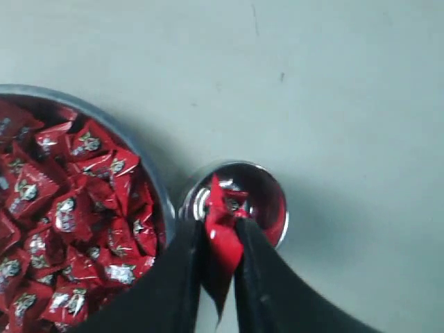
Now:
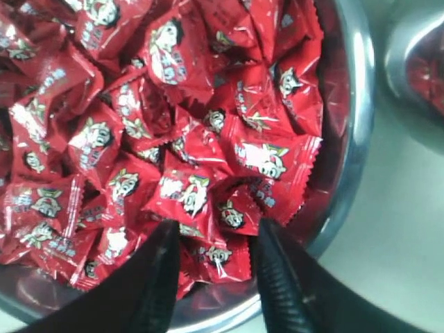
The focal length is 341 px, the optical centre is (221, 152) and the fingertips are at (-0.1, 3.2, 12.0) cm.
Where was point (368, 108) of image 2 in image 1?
[174, 238]
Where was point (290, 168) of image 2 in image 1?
[137, 276]
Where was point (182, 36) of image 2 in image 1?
[76, 205]
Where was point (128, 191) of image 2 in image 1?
[28, 306]
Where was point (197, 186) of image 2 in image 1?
[78, 294]
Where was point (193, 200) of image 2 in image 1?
[75, 304]
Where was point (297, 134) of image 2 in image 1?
[141, 256]
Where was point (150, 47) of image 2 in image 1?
[55, 212]
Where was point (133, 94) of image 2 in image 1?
[41, 239]
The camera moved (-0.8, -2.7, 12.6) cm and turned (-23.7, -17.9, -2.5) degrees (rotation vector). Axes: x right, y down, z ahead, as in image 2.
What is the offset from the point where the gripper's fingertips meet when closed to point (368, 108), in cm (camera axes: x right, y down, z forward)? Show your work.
Same point in image 1: (174, 238)
Lens distortion: small
Without the rotation = (174, 238) rotated by (23.7, 17.9, 2.5) degrees = (282, 94)
Shift in x = 282 - 368 = -86 px
Pixels from centre = 282 - 221 = 61 px
Depth = (focal length · move right - pixels from centre · move ahead) / shift = (341 · (-0.8) - 61 · 12.6) / (-86) = (-272.8 - 768.6) / (-86) = -1041.4 / (-86) = 12.1 cm
Right of the camera = (x - centre x) · depth / focal length = (368 - 221) · 12.1 / 341 = 5.2 cm
Down from the camera = (y - centre y) · depth / focal length = (108 - 152) · 12.1 / 341 = -1.6 cm
From the fingertips = (right, down, depth) - fingertips = (5.2, -1.6, 12.1) - (-0.1, 3.2, 12.0) = (5.3, -4.8, 0.1) cm
Would the fingertips close on that exact spot? no
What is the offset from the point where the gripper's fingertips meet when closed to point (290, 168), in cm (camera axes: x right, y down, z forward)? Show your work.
Same point in image 1: (137, 276)
Lens distortion: small
Without the rotation = (137, 276) rotated by (23.7, 17.9, 2.5) degrees = (246, 126)
Shift in x = 246 - 290 = -44 px
Pixels from centre = 246 - 221 = 25 px
Depth = (focal length · move right - pixels from centre · move ahead) / shift = (341 · (-0.8) - 25 · 12.6) / (-44) = (-272.8 - 315) / (-44) = -587.8 / (-44) = 13.4 cm
Right of the camera = (x - centre x) · depth / focal length = (290 - 221) · 13.4 / 341 = 2.7 cm
Down from the camera = (y - centre y) · depth / focal length = (168 - 152) · 13.4 / 341 = 0.6 cm
From the fingertips = (right, down, depth) - fingertips = (2.7, 0.6, 13.4) - (-0.1, 3.2, 12.0) = (2.8, -2.6, 1.4) cm
Would the fingertips close on that exact spot? no
